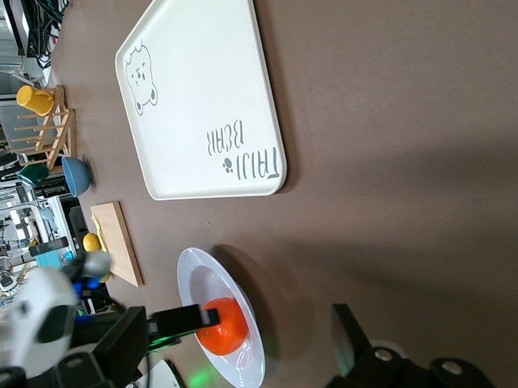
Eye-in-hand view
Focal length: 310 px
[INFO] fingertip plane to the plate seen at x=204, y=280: 13 inches
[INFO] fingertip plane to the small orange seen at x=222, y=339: 9 inches
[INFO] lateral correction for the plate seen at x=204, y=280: Left
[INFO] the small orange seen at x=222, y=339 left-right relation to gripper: Left
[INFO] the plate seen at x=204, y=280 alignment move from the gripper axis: Left 3 inches; down 5 inches
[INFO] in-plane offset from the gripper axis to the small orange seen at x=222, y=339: Left 2 inches; down 6 inches
